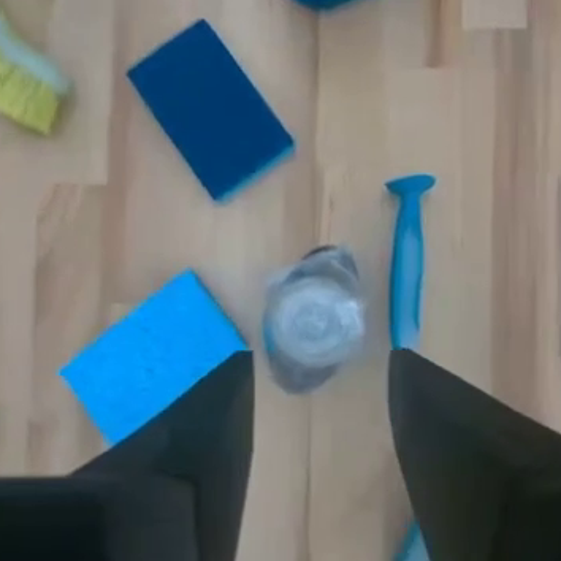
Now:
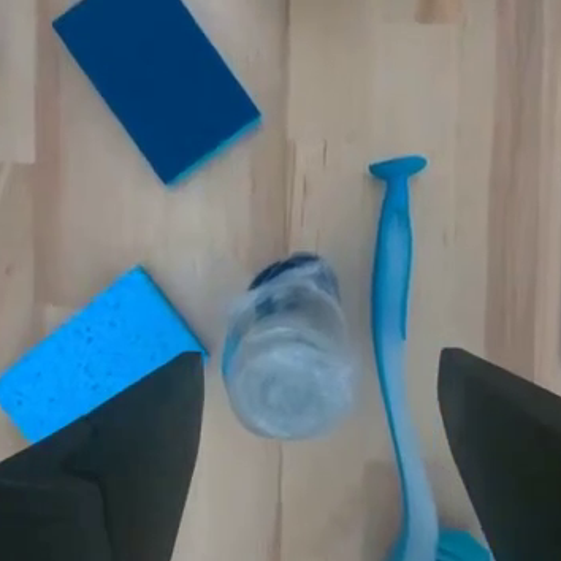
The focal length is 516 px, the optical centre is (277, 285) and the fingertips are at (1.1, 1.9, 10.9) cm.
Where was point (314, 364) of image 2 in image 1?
[336, 300]
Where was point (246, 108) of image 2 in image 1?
[282, 138]
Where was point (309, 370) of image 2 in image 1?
[332, 304]
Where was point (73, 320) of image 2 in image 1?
[133, 314]
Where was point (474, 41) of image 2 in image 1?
[474, 81]
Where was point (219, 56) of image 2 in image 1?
[260, 96]
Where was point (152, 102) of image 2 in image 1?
[205, 133]
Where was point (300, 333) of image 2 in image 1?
[325, 283]
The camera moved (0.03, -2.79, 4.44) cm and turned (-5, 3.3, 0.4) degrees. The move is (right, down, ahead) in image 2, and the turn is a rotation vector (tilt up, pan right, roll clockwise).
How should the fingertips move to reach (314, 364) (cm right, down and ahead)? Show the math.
In image 1: (336, 300)
Lens distortion: small
Corrected for the turn = (336, 300) rotated by (5, -3.3, -0.4) degrees = (306, 255)
Parallax in y = 255 - 364 = -109 px
Pixels from centre = 255 - 285 = -30 px
Depth = (focal length * move down - pixels from centre * move ahead) / parallax = (516 * (-2.79) - (-30) * 4.44) / (-109) = (-1439.64 - (-133.2)) / (-109) = -1306.44 / (-109) = 12.0 cm
Right of the camera = (x - centre x) * depth / focal length = (314 - 277) * 12.0 / 516 = 0.9 cm
Down from the camera = (y - centre y) * depth / focal length = (364 - 285) * 12.0 / 516 = 1.8 cm
Offset = (right, down, depth) - fingertips = (0.9, 1.8, 12.0) - (1.1, 1.9, 10.9) = (-0.2, -0.1, 1.1) cm
If I closed now, would that point be between the fingertips? maybe
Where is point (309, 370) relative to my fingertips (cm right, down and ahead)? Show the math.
In image 1: (332, 304)
Lens distortion: small
Corrected for the turn = (332, 304) rotated by (5, -3.3, -0.4) degrees = (302, 259)
Parallax in y = 259 - 370 = -111 px
Pixels from centre = 259 - 285 = -26 px
Depth = (focal length * move down - pixels from centre * move ahead) / parallax = (516 * (-2.79) - (-26) * 4.44) / (-111) = (-1439.64 - (-115.44)) / (-111) = -1324.2 / (-111) = 11.9 cm
Right of the camera = (x - centre x) * depth / focal length = (309 - 277) * 11.9 / 516 = 0.7 cm
Down from the camera = (y - centre y) * depth / focal length = (370 - 285) * 11.9 / 516 = 2.0 cm
Offset = (right, down, depth) - fingertips = (0.7, 2.0, 11.9) - (1.1, 1.9, 10.9) = (-0.4, 0.1, 1.0) cm
If I closed now, would that point be between the fingertips? maybe
